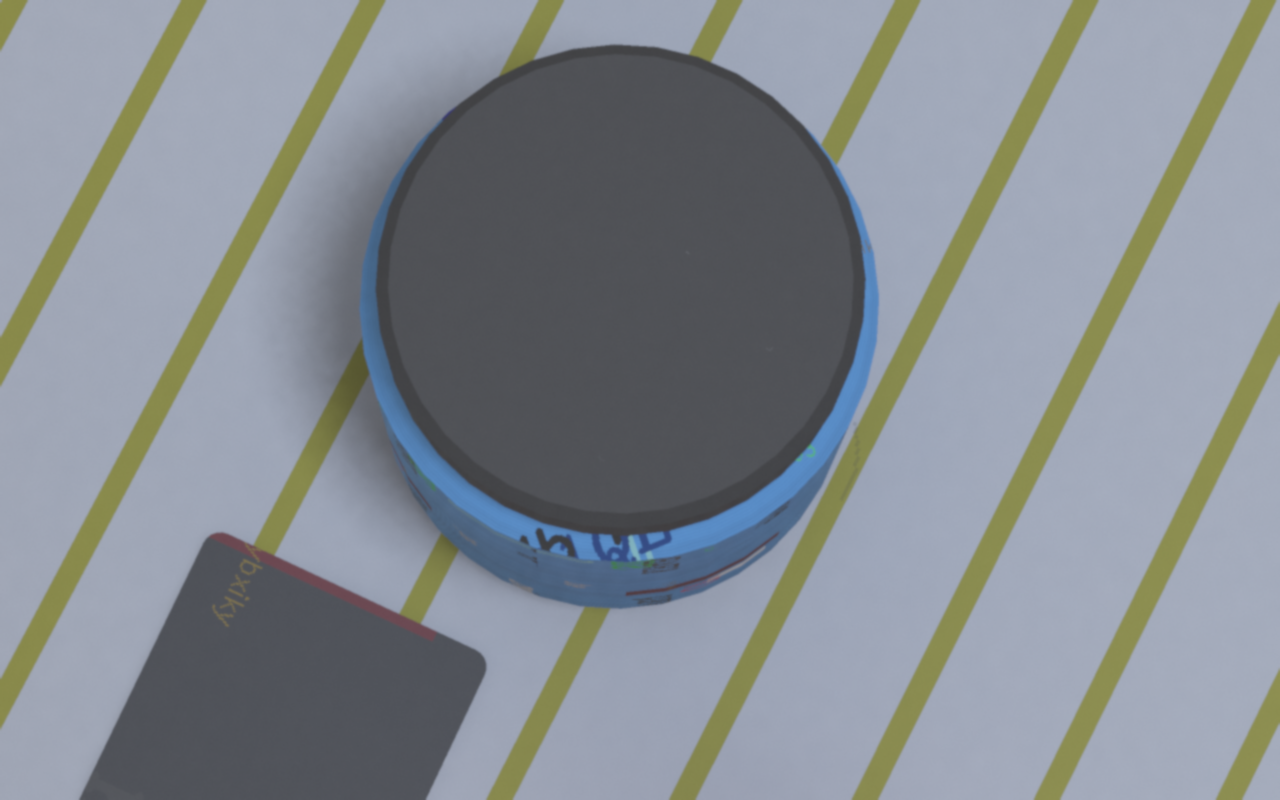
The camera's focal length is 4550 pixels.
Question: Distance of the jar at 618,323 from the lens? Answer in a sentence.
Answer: I'd say 69.2 cm.

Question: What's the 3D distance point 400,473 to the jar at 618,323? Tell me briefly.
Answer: Straight line: 11.0 cm.

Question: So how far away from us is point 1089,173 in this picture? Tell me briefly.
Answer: Close to 80.1 cm.

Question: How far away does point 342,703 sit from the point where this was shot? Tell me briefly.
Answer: Close to 78.5 cm.

